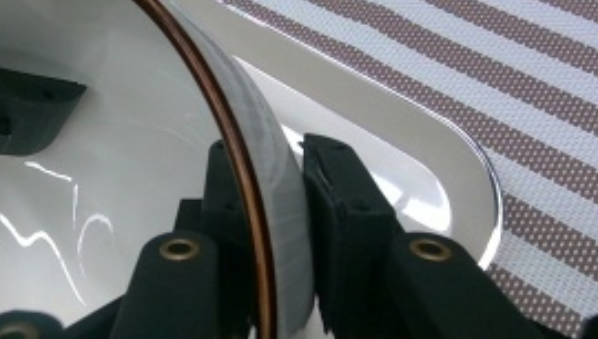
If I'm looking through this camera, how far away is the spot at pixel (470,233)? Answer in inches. 5.7
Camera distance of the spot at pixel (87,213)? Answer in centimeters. 15.0
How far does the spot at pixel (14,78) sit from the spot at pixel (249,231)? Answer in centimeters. 7.0
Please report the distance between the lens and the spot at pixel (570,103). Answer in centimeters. 17.5
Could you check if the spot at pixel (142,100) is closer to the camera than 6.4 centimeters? no
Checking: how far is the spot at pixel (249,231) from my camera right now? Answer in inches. 2.7
